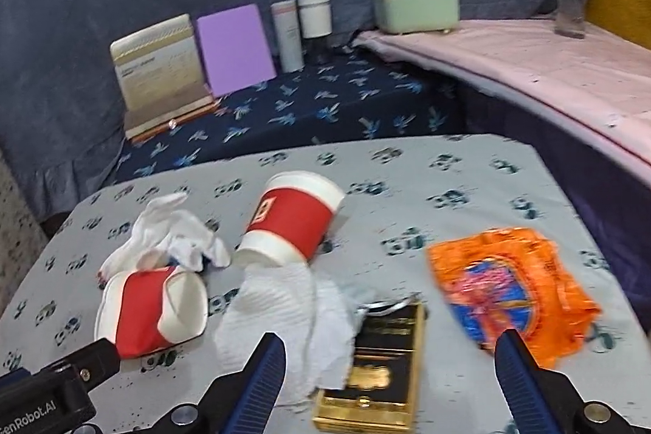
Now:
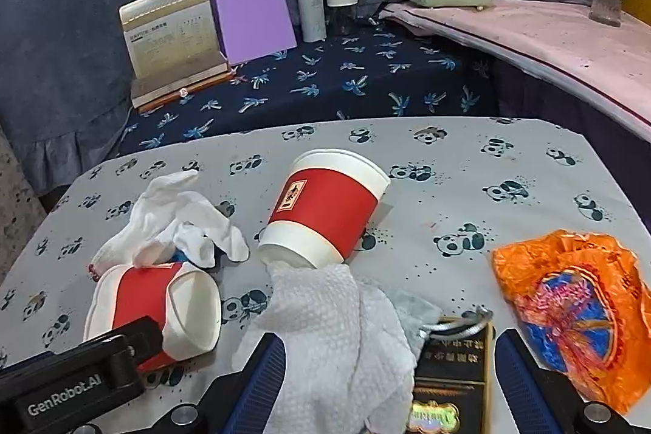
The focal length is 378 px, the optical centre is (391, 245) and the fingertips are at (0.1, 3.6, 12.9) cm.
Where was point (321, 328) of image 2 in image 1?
[280, 308]
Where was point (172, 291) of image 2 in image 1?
[168, 287]
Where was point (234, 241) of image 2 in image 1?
[218, 250]
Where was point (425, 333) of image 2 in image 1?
[363, 311]
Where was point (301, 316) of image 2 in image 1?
[265, 298]
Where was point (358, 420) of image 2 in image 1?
[311, 381]
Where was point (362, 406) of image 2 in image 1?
[314, 370]
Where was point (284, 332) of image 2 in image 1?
[253, 313]
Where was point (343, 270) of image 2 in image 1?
[302, 266]
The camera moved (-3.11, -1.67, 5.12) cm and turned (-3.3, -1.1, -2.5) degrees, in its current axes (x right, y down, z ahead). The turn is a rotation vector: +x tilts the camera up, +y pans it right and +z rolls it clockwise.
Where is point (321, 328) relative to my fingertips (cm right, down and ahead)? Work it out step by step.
Same point in image 1: (280, 308)
Lens distortion: small
Without the rotation = (280, 308) rotated by (3.3, 1.1, 2.5) degrees = (287, 281)
Shift in y = 281 - 328 = -47 px
Pixels from centre = 281 - 245 = 36 px
Depth = (focal length * move down - pixels from centre * move ahead) / shift = (378 * (-1.67) - 36 * 5.12) / (-47) = (-631.26 - 184.32) / (-47) = -815.58 / (-47) = 17.4 cm
Right of the camera = (x - centre x) * depth / focal length = (321 - 391) * 17.4 / 378 = -3.2 cm
Down from the camera = (y - centre y) * depth / focal length = (328 - 245) * 17.4 / 378 = 3.8 cm
Offset = (right, down, depth) - fingertips = (-3.2, 3.8, 17.4) - (0.1, 3.6, 12.9) = (-3.3, 0.2, 4.5) cm
Between the fingers? no
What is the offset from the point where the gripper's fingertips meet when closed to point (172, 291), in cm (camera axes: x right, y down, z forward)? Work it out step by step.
Same point in image 1: (168, 287)
Lens distortion: large, but it has little effect on this depth
Without the rotation = (168, 287) rotated by (3.3, 1.1, 2.5) degrees = (177, 255)
Shift in y = 255 - 291 = -36 px
Pixels from centre = 255 - 245 = 10 px
Depth = (focal length * move down - pixels from centre * move ahead) / shift = (378 * (-1.67) - 10 * 5.12) / (-36) = (-631.26 - 51.2) / (-36) = -682.46 / (-36) = 19.0 cm
Right of the camera ≈ -12.6 cm
Down from the camera ≈ 2.7 cm
Offset = (right, down, depth) - fingertips = (-12.6, 2.7, 19.0) - (0.1, 3.6, 12.9) = (-12.7, -0.9, 6.1) cm
Between the fingers? no
